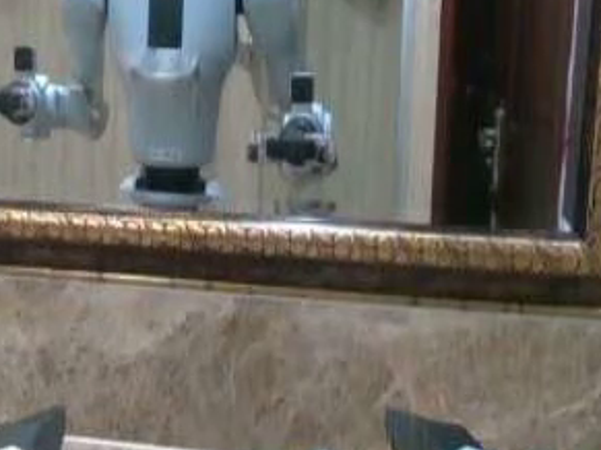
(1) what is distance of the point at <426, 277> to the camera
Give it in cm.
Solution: 63.5 centimeters
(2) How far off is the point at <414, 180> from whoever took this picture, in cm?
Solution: 213.3 centimeters
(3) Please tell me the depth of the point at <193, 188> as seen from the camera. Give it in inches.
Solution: 58.0 inches
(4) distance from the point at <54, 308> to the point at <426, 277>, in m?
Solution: 0.358 meters
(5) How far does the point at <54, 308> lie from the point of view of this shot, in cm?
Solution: 64.6 centimeters
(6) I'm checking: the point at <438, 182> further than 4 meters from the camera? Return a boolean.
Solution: false
